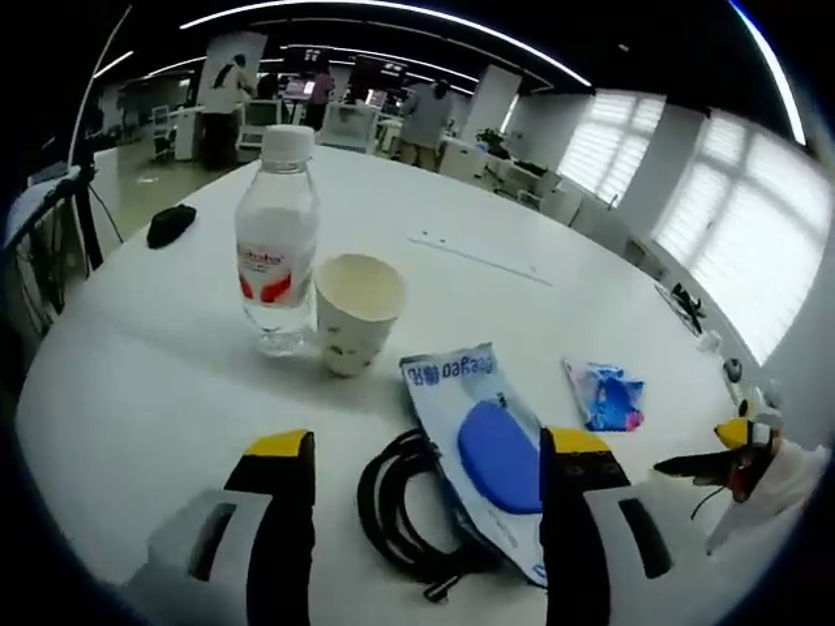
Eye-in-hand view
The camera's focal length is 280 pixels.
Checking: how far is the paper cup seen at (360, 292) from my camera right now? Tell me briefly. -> Roughly 19.0 centimeters from the viewpoint.
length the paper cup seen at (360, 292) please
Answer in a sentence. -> My estimate is 9.4 centimeters.
